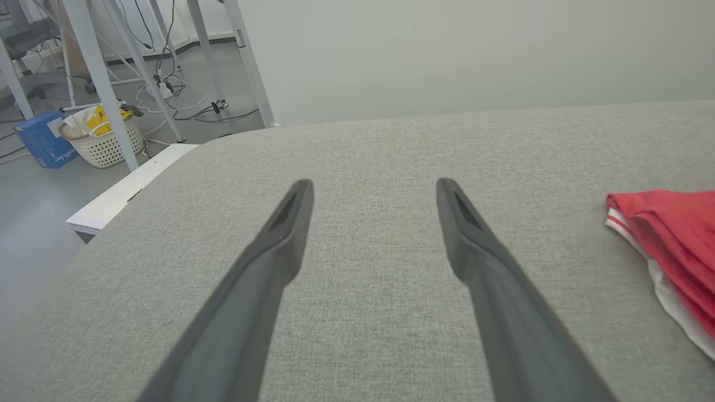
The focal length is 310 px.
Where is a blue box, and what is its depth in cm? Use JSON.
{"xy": [46, 143], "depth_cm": 126.0}
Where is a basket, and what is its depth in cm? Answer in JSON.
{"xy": [107, 143], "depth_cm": 120.6}
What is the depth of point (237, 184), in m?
0.34
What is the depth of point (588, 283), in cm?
19.1
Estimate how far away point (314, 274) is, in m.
0.23
